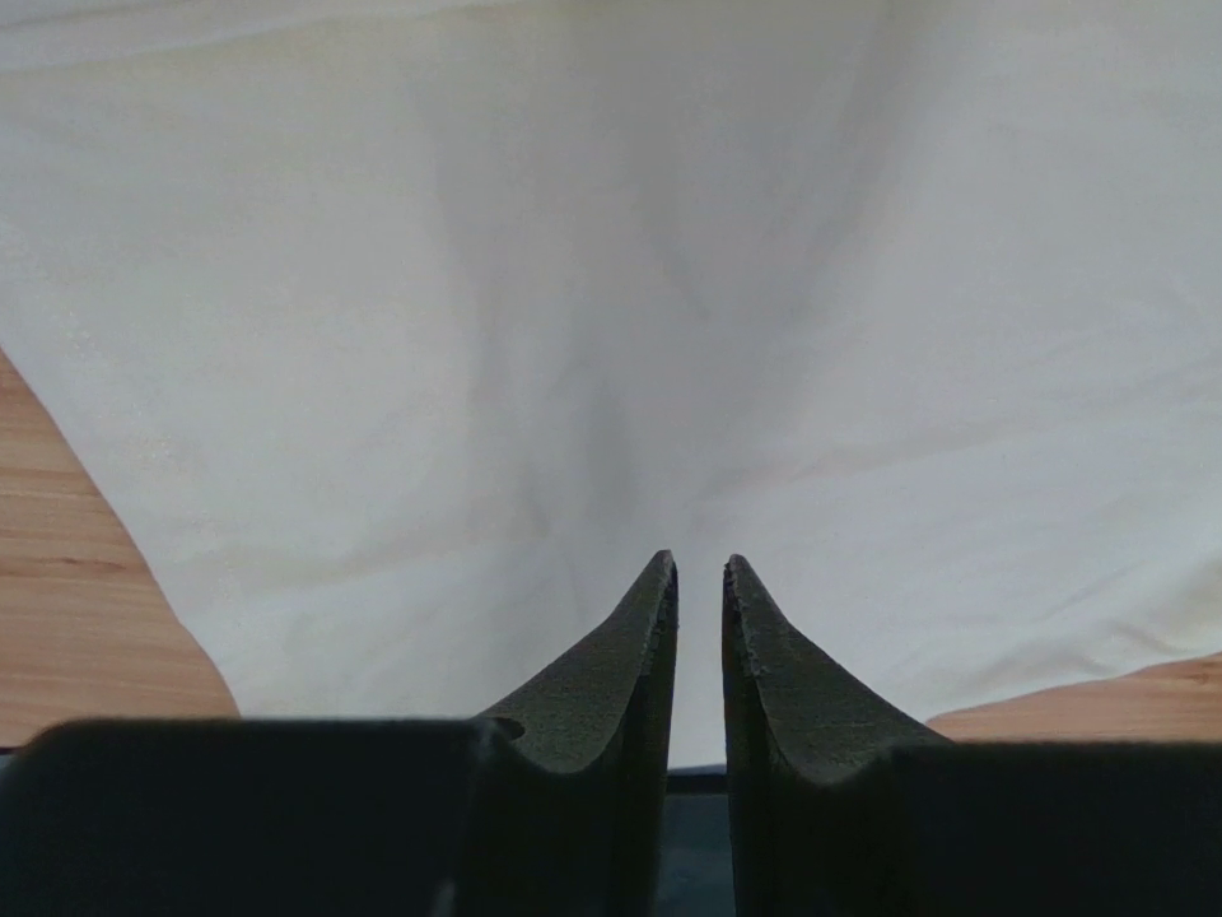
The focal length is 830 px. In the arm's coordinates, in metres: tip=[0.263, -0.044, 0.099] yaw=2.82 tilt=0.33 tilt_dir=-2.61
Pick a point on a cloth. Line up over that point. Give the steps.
Cloth: pixel (948, 301)
Spot straight below the gripper: (626, 340)
Error right in the image ~ 0.093 m
Error up in the image ~ 0.003 m
Image right, in the arm's axes = (cos(yaw), sin(yaw)) = (cos(2.82), sin(2.82)) = (-0.949, 0.316)
Image up, in the arm's axes = (-sin(yaw), cos(yaw)) = (-0.316, -0.949)
Move = error right * image right + error up * image up = 0.093 * (-0.949, 0.316) + 0.003 * (-0.316, -0.949) = (-0.089, 0.027) m
New position = tip + move = (0.263, -0.044) + (-0.089, 0.027) = (0.174, -0.017) m
Length of the move = sqrt((-0.089)**2 + 0.027**2) = 0.093 m
Lined up to begin with (within 0.02 m)? 0.093 >= 0.02, so no
